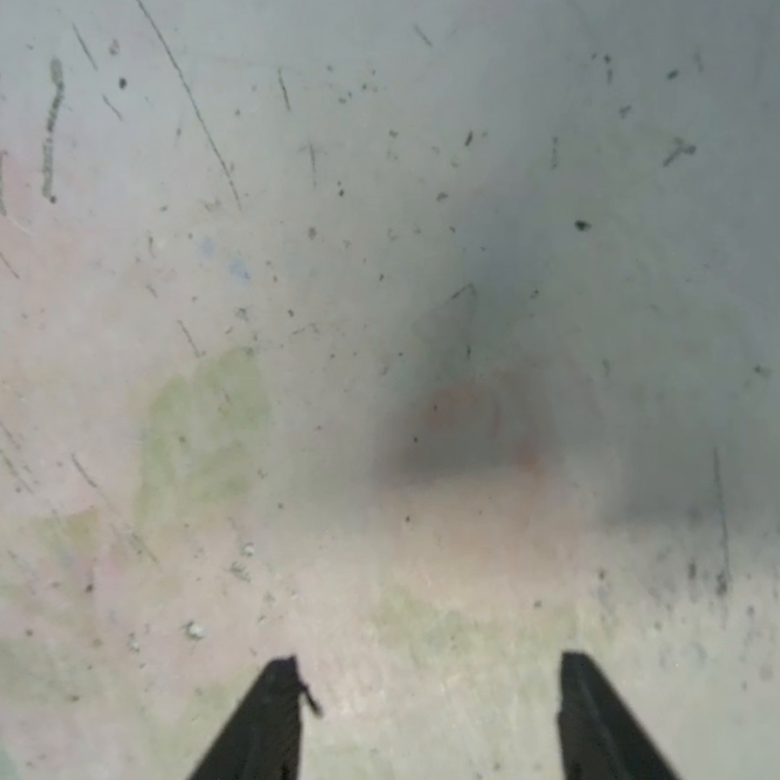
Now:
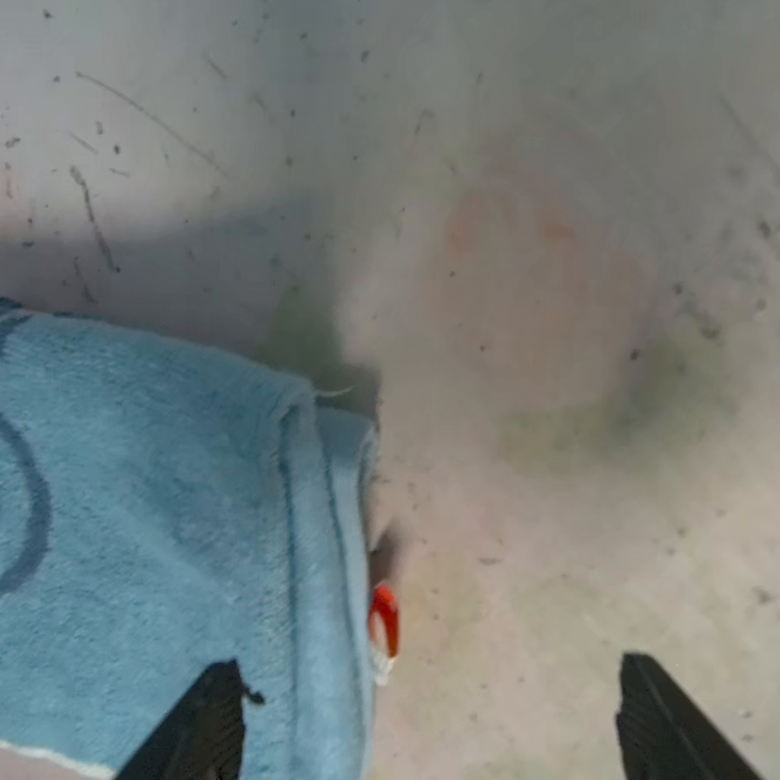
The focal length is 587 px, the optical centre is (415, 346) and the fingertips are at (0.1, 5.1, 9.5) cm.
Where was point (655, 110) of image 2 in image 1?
[662, 425]
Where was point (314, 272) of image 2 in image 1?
[279, 349]
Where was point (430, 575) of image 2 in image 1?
[242, 685]
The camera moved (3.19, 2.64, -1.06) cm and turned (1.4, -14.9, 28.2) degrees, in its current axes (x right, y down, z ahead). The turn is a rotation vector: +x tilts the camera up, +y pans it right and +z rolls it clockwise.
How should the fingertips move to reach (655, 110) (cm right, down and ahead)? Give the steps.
In image 1: (662, 425)
Lens distortion: small
With the camera's turn undone = (662, 425) rotated by (-1.4, 14.9, -28.2) degrees = (877, 265)
Shift in x = 877 - 655 = 222 px
Pixels from centre = 877 - 415 = 462 px
Depth = (focal length * move right - pixels from centre * move ahead) / shift = (587 * 3.19 - 462 * (-1.06)) / 222 = (1872.53 - (-489.72)) / 222 = 2362.25 / 222 = 10.6 cm
Right of the camera: about 4.3 cm
Down from the camera: about -4.0 cm
Offset = (right, down, depth) - fingertips = (4.3, -4.0, 10.6) - (0.1, 5.1, 9.5) = (4.2, -9.1, 1.1) cm
Between the fingers? no
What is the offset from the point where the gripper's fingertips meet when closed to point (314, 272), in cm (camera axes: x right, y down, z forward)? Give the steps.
In image 1: (279, 349)
Lens distortion: small
With the camera's turn undone = (279, 349) rotated by (-1.4, 14.9, -28.2) degrees = (448, 389)
Shift in x = 448 - 314 = 134 px
Pixels from centre = 448 - 415 = 33 px
Depth = (focal length * move right - pixels from centre * move ahead) / shift = (587 * 3.19 - 33 * (-1.06)) / 134 = (1872.53 - (-34.98)) / 134 = 1907.51 / 134 = 14.2 cm
Right of the camera = (x - centre x) * depth / focal length = (314 - 415) * 14.2 / 587 = -2.4 cm
Down from the camera = (y - centre y) * depth / focal length = (272 - 346) * 14.2 / 587 = -1.8 cm
Offset = (right, down, depth) - fingertips = (-2.4, -1.8, 14.2) - (0.1, 5.1, 9.5) = (-2.5, -6.9, 4.7) cm
Between the fingers? no
